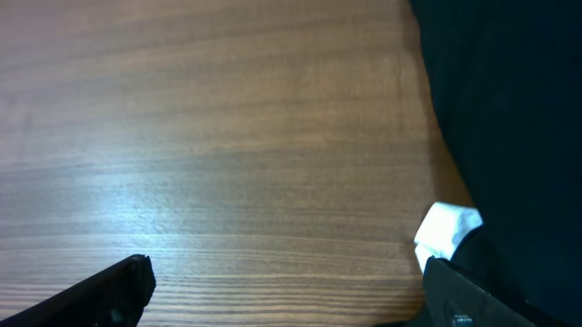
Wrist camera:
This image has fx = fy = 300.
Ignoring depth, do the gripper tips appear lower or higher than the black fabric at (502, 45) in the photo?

lower

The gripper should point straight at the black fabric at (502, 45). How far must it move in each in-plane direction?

191 mm right, then 58 mm up

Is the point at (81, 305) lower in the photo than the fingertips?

yes

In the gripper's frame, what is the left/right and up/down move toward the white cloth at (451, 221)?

134 mm right, then 73 mm down

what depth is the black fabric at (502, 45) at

263 mm

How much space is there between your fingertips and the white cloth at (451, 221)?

200 mm

